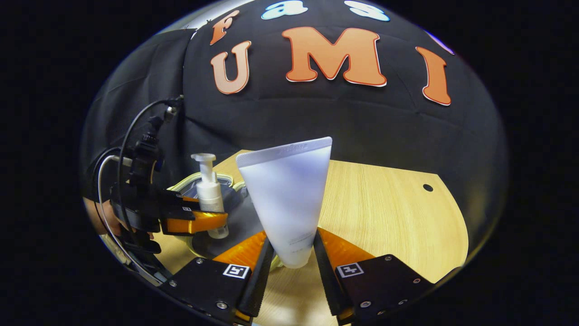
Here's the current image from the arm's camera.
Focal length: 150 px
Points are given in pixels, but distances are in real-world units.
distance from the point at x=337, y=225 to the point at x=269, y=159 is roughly 34.1 cm
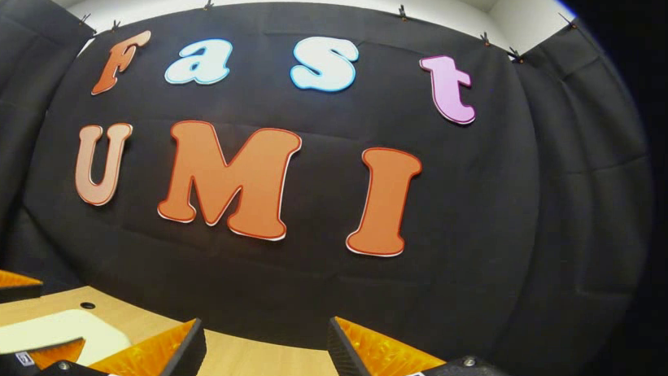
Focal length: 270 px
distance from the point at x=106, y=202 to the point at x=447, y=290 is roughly 99.4 cm
